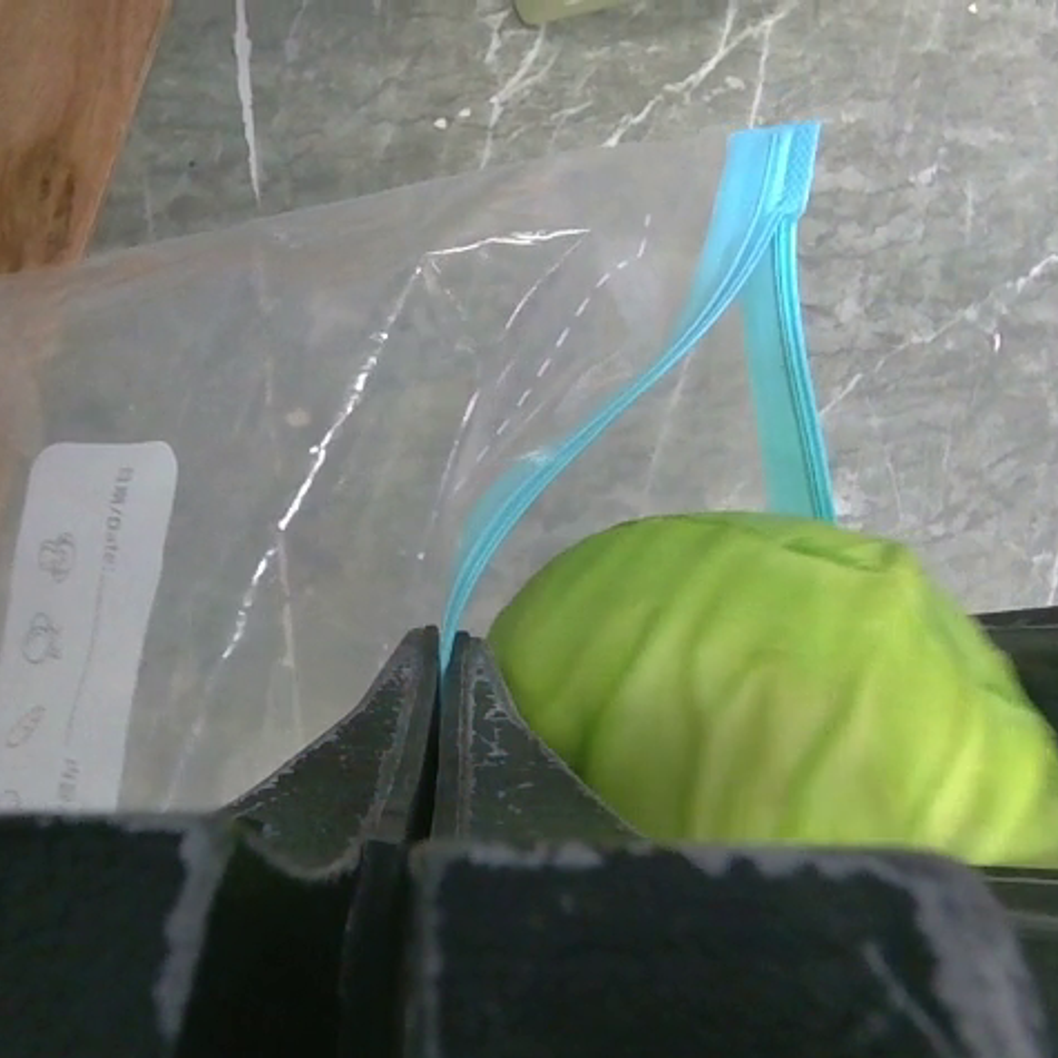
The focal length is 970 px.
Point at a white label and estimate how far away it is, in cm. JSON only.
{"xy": [45, 758], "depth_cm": 31.5}
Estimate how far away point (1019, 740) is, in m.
0.13
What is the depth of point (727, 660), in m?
0.13
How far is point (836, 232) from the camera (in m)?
0.41
